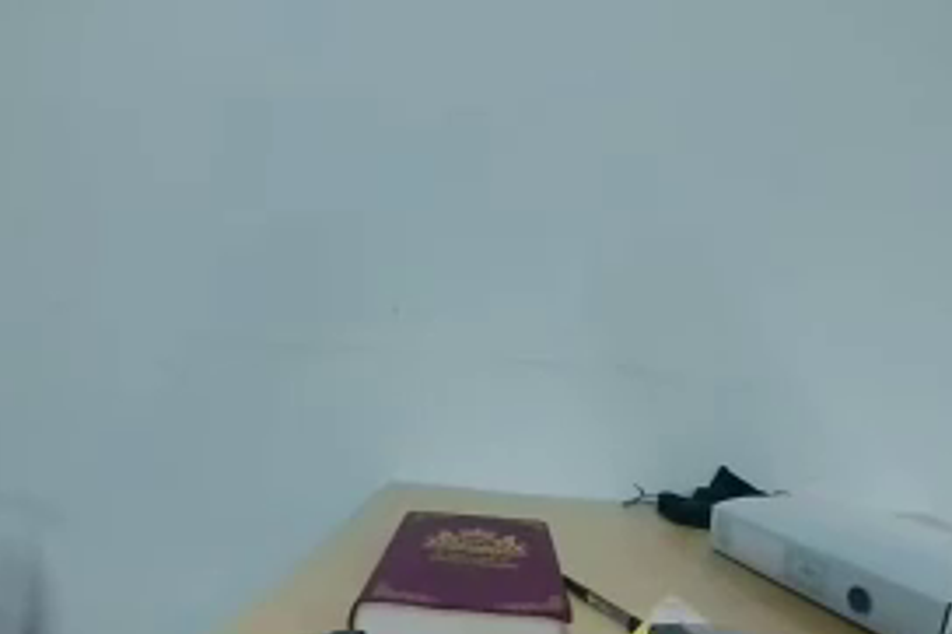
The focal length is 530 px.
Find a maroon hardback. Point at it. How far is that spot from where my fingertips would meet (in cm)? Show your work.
Where the fingertips would meet: at (535, 618), depth ≈ 11.0 cm
Maroon hardback: at (446, 562), depth ≈ 43.1 cm
Forward = object depth − fingertip depth = 43.1 − 11.0 = 32.1 cm
Right of the fingertips ≈ -5.2 cm
Down from the fingertips ≈ 10.5 cm
Total distance = √(forward² + right² + down²) = √(32.1² + (-5.2)² + 10.5²) = 34.2 cm
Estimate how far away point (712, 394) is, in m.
0.842
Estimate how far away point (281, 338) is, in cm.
86.6
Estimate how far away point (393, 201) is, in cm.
84.8
